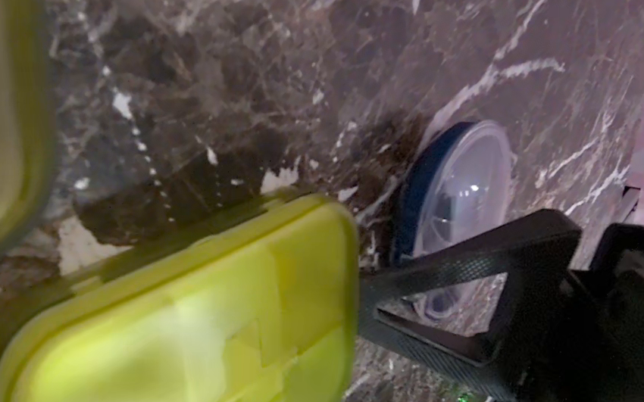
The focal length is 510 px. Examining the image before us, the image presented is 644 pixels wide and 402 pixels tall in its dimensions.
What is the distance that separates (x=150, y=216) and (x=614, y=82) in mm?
372

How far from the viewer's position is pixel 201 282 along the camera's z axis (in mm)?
102

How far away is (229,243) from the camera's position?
4.40 inches

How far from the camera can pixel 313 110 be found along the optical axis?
0.150 meters

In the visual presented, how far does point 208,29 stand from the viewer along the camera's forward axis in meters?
0.117

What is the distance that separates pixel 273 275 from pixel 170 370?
0.032m

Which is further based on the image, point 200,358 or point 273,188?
point 273,188

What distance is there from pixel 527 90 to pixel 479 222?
0.303 ft

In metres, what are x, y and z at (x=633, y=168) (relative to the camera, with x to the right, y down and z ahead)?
(0.317, -0.026, 0.579)

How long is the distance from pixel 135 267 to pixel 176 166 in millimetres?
24

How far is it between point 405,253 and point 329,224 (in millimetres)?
56

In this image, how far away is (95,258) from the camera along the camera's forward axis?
10.4 centimetres

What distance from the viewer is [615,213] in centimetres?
52.0

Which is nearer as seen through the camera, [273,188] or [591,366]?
[273,188]

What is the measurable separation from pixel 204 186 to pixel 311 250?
0.030m

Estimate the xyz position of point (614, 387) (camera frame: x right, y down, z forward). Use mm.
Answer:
(84, 52, 153)

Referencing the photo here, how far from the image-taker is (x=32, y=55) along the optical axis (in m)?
0.088

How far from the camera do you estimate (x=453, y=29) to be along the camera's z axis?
0.201m

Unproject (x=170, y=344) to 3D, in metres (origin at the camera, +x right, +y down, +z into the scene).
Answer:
(-0.031, 0.028, 0.098)

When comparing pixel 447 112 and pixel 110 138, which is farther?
pixel 447 112

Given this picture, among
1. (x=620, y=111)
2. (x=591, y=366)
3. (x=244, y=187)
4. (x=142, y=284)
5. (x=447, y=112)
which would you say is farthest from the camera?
(x=620, y=111)

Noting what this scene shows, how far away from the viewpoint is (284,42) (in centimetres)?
13.6

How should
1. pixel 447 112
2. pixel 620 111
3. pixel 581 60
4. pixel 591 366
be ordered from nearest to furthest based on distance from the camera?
1. pixel 591 366
2. pixel 447 112
3. pixel 581 60
4. pixel 620 111
